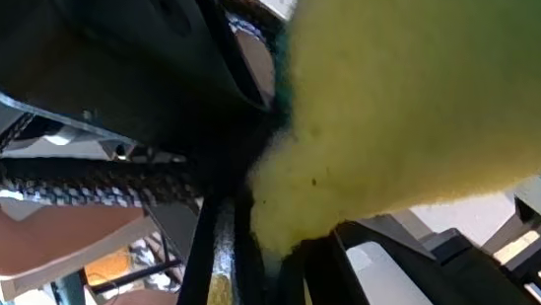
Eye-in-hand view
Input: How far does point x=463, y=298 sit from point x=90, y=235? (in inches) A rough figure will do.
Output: Estimated: 49 in.
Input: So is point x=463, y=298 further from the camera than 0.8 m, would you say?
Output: no
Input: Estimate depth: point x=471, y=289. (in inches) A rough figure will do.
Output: I'd estimate 19 in.
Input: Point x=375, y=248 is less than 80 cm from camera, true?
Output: yes
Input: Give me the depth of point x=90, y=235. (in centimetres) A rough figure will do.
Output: I'd say 154 cm.
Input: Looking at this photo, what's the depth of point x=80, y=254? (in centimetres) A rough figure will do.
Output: Close to 153 cm.
